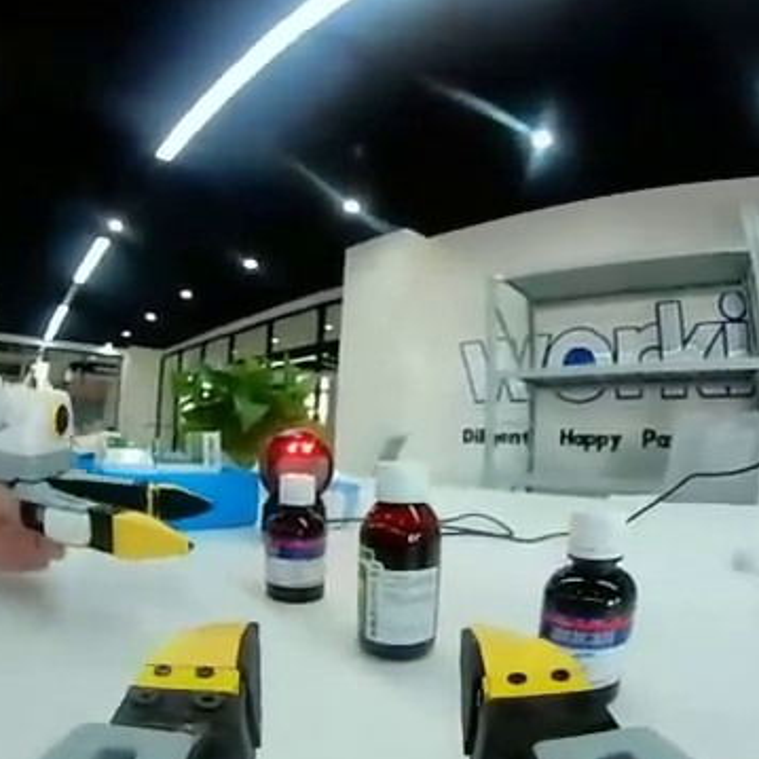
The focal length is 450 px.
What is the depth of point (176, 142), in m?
2.124
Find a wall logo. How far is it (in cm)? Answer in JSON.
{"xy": [669, 337], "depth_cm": 216.5}
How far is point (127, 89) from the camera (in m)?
1.906
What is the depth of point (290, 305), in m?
4.917
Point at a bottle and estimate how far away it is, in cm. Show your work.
Position in the image: (402, 533)
Edges: (360, 560), (438, 560)
Apparent size = 438 − 360 = 78 px
Real size ≈ 4.3 cm
Distance = focal length × real size ÷ apparent size = 450 × 4.3 ÷ 78 = 24.8 cm
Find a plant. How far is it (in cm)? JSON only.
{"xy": [246, 400], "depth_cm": 83.9}
